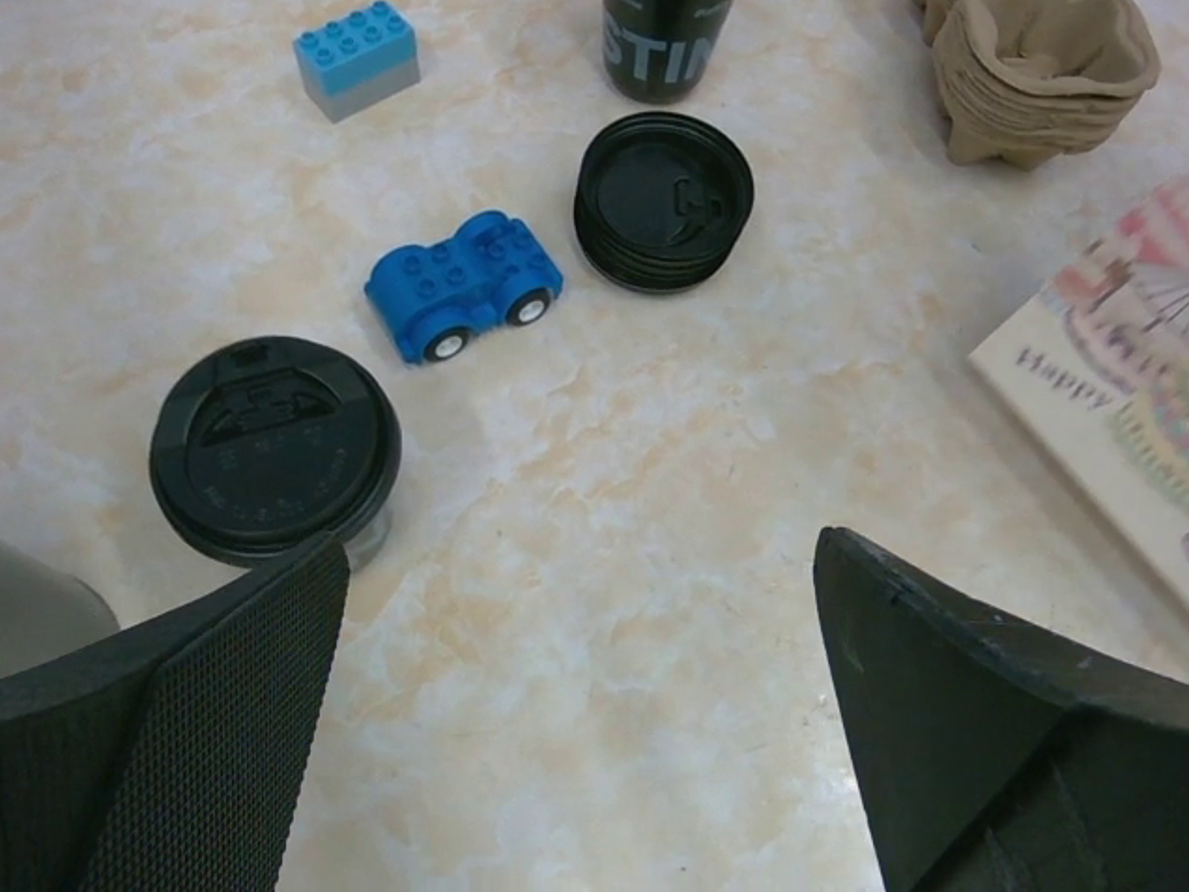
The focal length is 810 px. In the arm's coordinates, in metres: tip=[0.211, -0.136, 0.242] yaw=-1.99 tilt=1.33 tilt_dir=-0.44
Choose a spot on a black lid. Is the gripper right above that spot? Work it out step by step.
Black lid: pixel (277, 432)
Going straight down, the gripper lands at: (543, 721)
Error right in the picture ≈ -0.102 m
Error up in the picture ≈ 0.086 m
Picture right, in the arm's axes = (cos(yaw), sin(yaw)) = (cos(-1.99), sin(-1.99)) = (-0.407, -0.913)
Picture up, in the arm's axes = (-sin(yaw), cos(yaw)) = (0.913, -0.407)
Move = error right × picture right + error up × picture up = -0.102 × (-0.407, -0.913) + 0.086 × (0.913, -0.407) = (0.120, 0.058) m
New position = tip + move = (0.211, -0.136) + (0.120, 0.058) = (0.331, -0.078) m
Distance to move = √(0.120² + 0.058²) = 0.133 m
Lined up (within 0.02 m)? 0.133 ≥ 0.02, so no
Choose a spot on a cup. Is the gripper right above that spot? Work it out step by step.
Cup: pixel (657, 79)
Going straight down, the gripper lands at: (543, 721)
Error right in the picture ≈ 0.061 m
Error up in the picture ≈ 0.368 m
Picture right, in the arm's axes = (cos(yaw), sin(yaw)) = (cos(-1.99), sin(-1.99)) = (-0.407, -0.913)
Picture up, in the arm's axes = (-sin(yaw), cos(yaw)) = (0.913, -0.407)
Move = error right × picture right + error up × picture up = 0.061 × (-0.407, -0.913) + 0.368 × (0.913, -0.407) = (0.311, -0.205) m
New position = tip + move = (0.211, -0.136) + (0.311, -0.205) = (0.522, -0.341) m
Distance to move = √(0.311² + (-0.205)²) = 0.372 m
Lined up (within 0.02 m)? 0.372 ≥ 0.02, so no
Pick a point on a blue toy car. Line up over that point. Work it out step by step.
Blue toy car: pixel (447, 288)
Going straight down, the gripper lands at: (543, 721)
Error right in the picture ≈ -0.052 m
Error up in the picture ≈ 0.199 m
Picture right, in the arm's axes = (cos(yaw), sin(yaw)) = (cos(-1.99), sin(-1.99)) = (-0.407, -0.913)
Picture up, in the arm's axes = (-sin(yaw), cos(yaw)) = (0.913, -0.407)
Move = error right × picture right + error up × picture up = -0.052 × (-0.407, -0.913) + 0.199 × (0.913, -0.407) = (0.203, -0.034) m
New position = tip + move = (0.211, -0.136) + (0.203, -0.034) = (0.414, -0.170) m
Distance to move = √(0.203² + (-0.034)²) = 0.206 m
Lined up before moving (within 0.02 m)? 0.206 ≥ 0.02, so no
